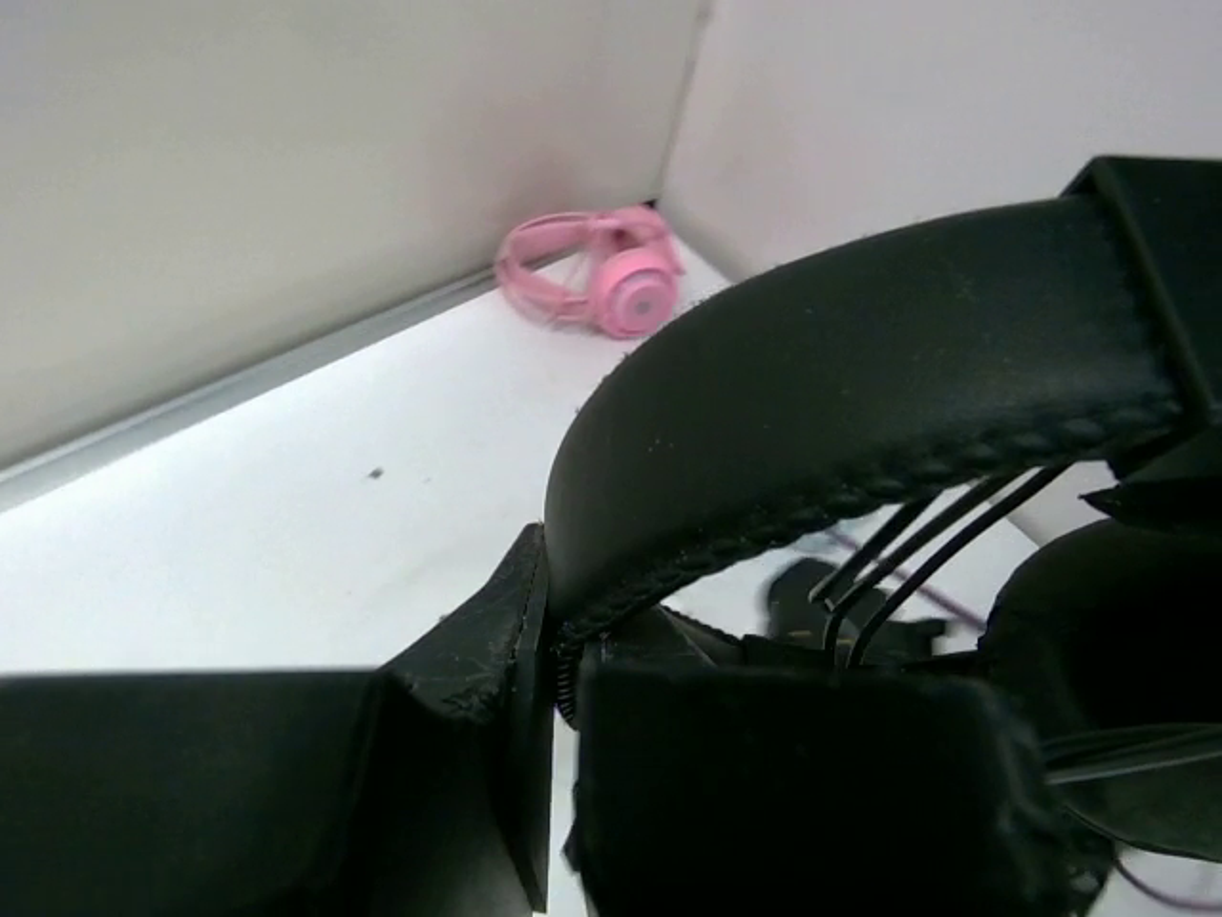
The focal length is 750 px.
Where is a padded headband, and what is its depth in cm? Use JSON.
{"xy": [905, 363], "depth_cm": 6.7}
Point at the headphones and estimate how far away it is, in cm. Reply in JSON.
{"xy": [631, 295], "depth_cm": 82.5}
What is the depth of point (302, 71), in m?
0.594
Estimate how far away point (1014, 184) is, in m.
0.682
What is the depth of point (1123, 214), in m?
0.066
